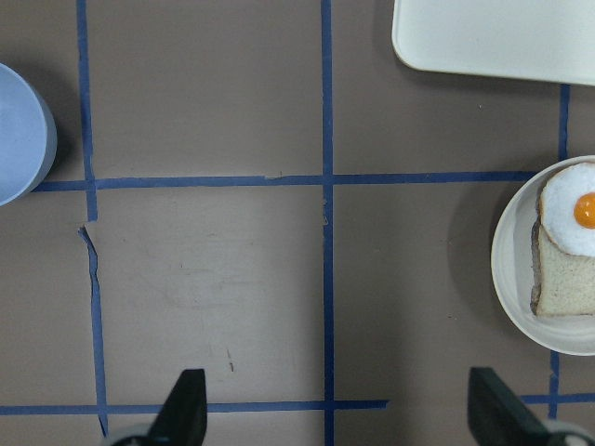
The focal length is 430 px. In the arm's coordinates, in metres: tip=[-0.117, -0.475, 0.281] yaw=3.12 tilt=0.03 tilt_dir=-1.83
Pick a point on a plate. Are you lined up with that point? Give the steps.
Plate: at (510, 269)
Going straight down, the gripper lands at: (310, 258)
Error right in the image ≈ 0.206 m
Error up in the image ≈ -0.013 m
Image right, in the arm's axes = (cos(yaw), sin(yaw)) = (cos(3.12), sin(3.12)) = (-1.000, 0.022)
Image up, in the arm's axes = (-sin(yaw), cos(yaw)) = (-0.022, -1.000)
Move = error right × image right + error up × image up = 0.206 × (-1.000, 0.022) + (-0.013) × (-0.022, -1.000) = (-0.206, 0.018) m
New position = tip + move = (-0.117, -0.475) + (-0.206, 0.018) = (-0.323, -0.457) m
Distance to move = √((-0.206)² + 0.018²) = 0.207 m
Lined up (within 0.02 m)? 0.207 ≥ 0.02, so no
